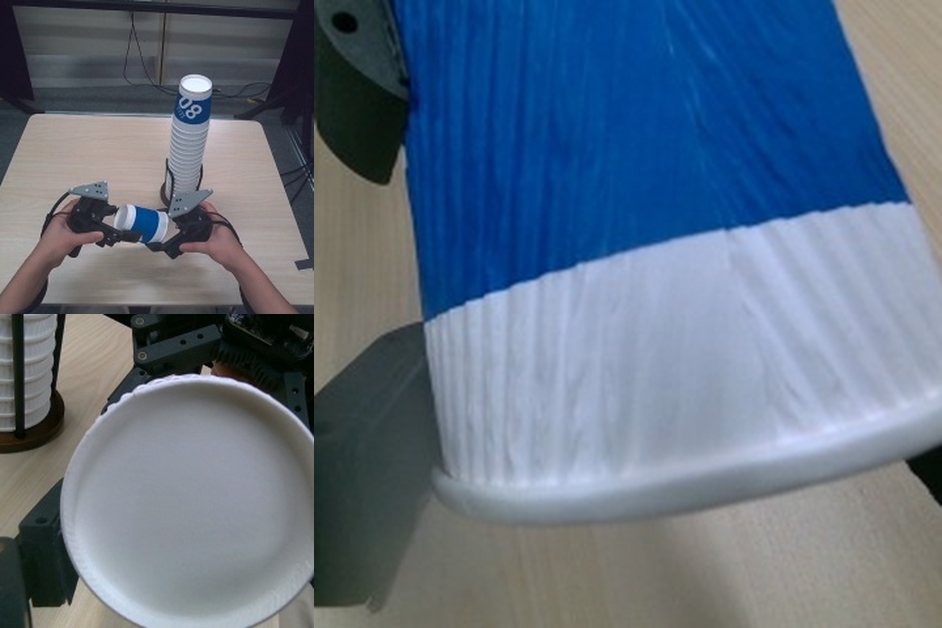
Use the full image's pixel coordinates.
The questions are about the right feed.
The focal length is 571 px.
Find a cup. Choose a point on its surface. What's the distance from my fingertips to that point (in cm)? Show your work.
Where the fingertips would meet: at (664, 346), depth ≈ 11.2 cm
Cup: at (642, 197), depth ≈ 6.4 cm
Forward = object depth - fingertip depth = 6.4 - 11.2 = -4.8 cm
Right of the fingertips ≈ -0.6 cm
Down from the fingertips ≈ -2.0 cm
Straight-line distance = sqrt(forward^2 + right^2 + down^2) = sqrt((-4.8)^2 + (-0.6)^2 + (-2.0)^2) = 5.2 cm
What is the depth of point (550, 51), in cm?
6.8
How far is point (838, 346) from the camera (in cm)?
6.3
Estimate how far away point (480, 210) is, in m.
0.072
